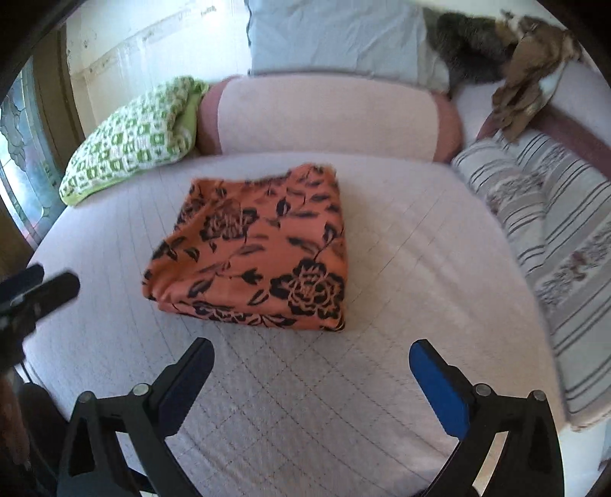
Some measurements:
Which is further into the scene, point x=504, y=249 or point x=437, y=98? point x=437, y=98
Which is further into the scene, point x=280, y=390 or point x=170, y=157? point x=170, y=157
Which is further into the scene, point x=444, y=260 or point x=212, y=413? point x=444, y=260
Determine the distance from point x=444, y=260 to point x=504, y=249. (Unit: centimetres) 16.6 centimetres
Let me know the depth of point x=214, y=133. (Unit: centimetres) 55.8 centimetres
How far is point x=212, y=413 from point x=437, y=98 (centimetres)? 83.9 centimetres
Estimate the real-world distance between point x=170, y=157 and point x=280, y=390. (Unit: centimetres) 58.5 centimetres
